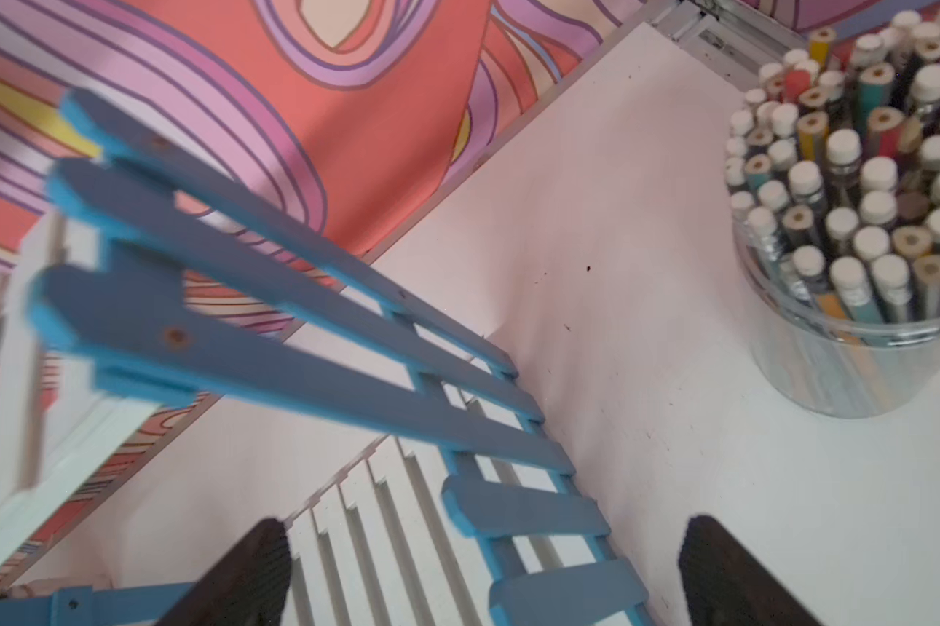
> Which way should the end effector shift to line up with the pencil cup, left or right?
right
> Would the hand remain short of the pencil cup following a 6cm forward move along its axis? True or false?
true
